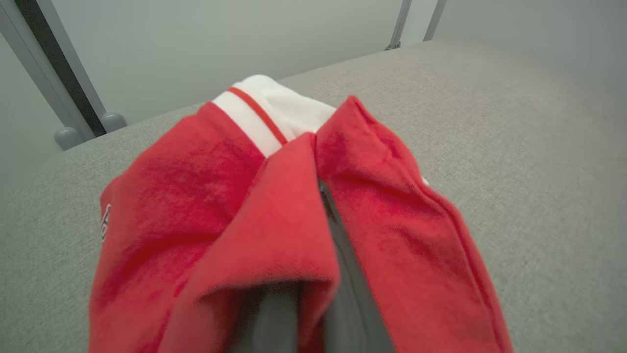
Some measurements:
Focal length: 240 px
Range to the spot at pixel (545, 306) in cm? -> 15.1
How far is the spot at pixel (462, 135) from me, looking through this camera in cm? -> 27.2
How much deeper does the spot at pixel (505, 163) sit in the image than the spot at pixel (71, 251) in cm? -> 7.2
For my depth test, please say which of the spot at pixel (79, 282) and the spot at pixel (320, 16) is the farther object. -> spot at pixel (320, 16)
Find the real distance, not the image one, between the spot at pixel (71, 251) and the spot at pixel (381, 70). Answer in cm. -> 45.4
